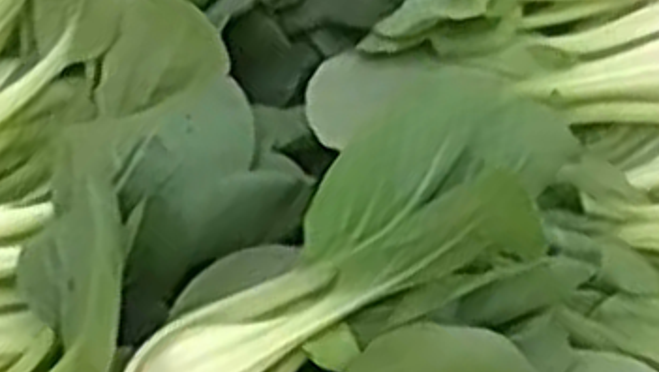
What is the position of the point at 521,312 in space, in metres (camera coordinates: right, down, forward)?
(0.068, 0.045, 0.475)

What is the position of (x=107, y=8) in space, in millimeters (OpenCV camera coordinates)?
(-93, -74, 571)

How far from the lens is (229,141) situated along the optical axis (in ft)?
1.716

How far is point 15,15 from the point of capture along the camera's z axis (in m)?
0.623

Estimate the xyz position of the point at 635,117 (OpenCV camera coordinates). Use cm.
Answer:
(12.7, -2.9, 55.8)

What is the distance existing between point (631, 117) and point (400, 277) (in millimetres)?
149

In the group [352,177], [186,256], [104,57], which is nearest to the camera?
[352,177]

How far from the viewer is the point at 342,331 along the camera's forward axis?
46.5 centimetres

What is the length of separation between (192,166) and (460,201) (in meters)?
0.113

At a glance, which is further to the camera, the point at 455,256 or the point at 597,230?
the point at 597,230

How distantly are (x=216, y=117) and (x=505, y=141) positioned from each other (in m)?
0.115

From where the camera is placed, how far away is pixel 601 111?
555mm

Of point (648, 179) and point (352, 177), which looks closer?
point (352, 177)

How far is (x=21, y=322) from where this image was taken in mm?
535

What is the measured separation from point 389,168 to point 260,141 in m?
0.090

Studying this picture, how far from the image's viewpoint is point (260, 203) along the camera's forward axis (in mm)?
523

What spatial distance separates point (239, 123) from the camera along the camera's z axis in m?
0.528

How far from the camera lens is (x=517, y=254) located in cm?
46.3

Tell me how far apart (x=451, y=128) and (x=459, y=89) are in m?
0.015

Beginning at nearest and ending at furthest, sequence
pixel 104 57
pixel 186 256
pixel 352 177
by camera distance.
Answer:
pixel 352 177 → pixel 186 256 → pixel 104 57

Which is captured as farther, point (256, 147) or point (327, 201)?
point (256, 147)

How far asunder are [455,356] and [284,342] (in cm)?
6.4

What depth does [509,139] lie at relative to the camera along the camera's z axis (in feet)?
1.600
